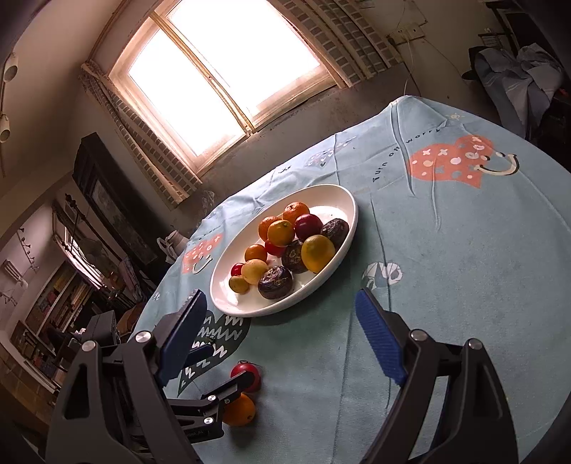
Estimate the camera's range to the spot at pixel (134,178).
1459 mm
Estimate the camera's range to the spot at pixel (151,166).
1133 mm
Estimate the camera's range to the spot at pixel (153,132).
1096 mm
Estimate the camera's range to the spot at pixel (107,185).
1293 mm
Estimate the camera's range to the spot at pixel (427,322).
129 mm
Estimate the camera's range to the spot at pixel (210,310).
347 mm
